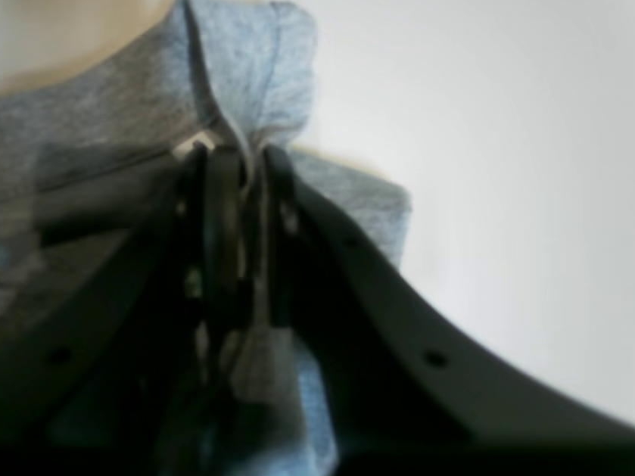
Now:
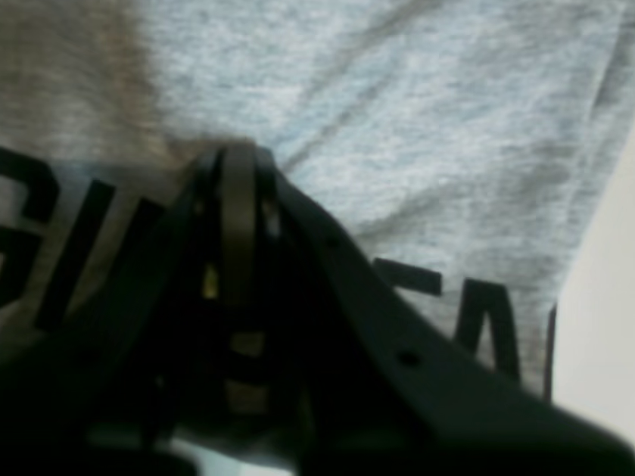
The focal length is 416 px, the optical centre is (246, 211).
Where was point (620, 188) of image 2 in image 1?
out of view
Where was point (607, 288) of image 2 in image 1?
out of view
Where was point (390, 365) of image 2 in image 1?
on the gripper
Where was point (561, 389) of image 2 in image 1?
out of view
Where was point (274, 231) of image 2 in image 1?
on the gripper
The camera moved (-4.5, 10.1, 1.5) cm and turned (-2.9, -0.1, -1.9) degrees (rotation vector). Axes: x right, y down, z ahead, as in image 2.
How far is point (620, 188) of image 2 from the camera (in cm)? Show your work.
Match in image 1: out of view, so can't triangulate
Depth ~ 12.6 cm
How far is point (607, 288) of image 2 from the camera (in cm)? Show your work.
Match in image 1: out of view, so can't triangulate
Depth ~ 12.8 cm
